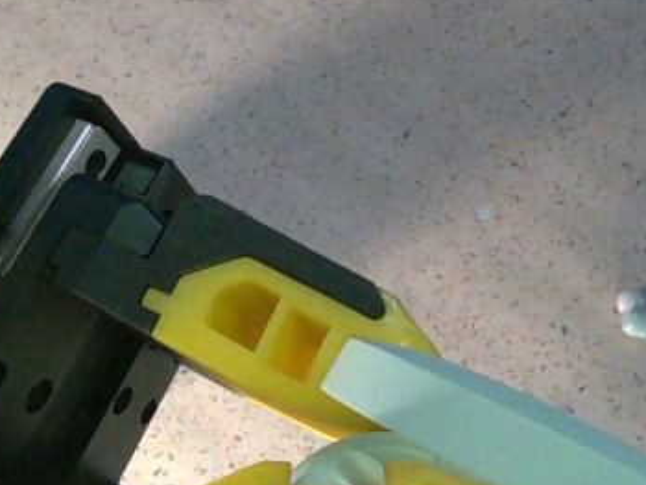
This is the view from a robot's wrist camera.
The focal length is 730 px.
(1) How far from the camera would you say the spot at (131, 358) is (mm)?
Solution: 158
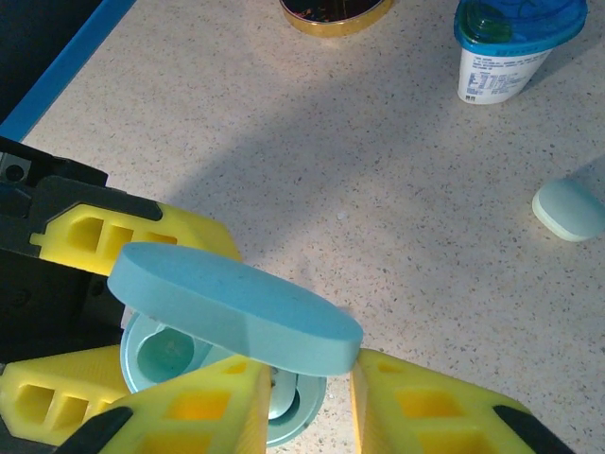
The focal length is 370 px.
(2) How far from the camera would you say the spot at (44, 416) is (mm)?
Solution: 108
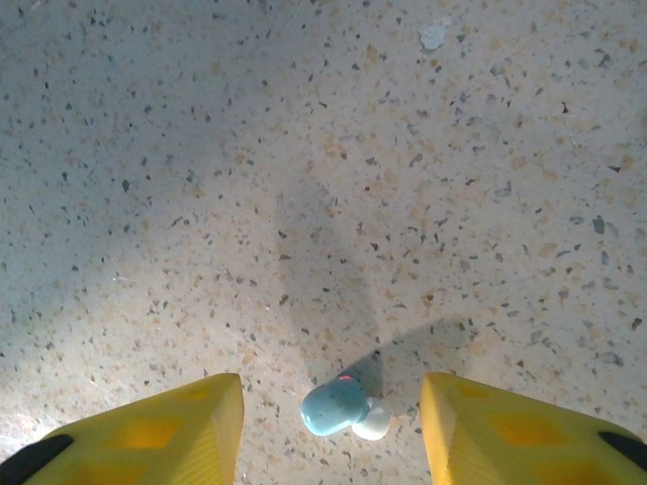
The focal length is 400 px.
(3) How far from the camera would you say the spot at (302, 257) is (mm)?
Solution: 131
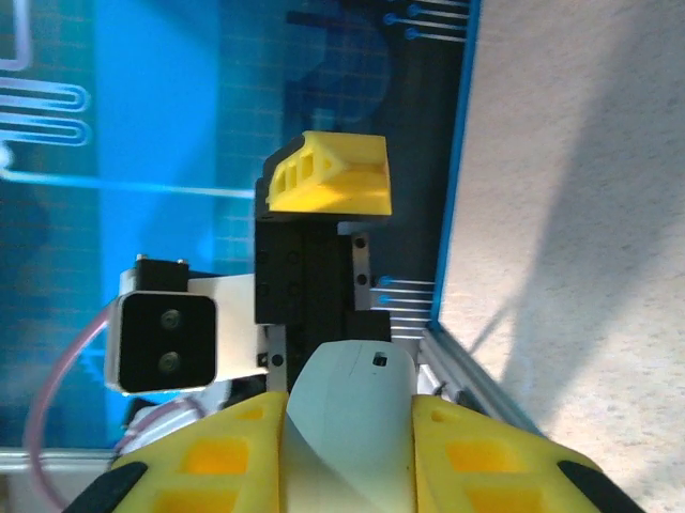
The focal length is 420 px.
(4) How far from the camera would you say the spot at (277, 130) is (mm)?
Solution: 711
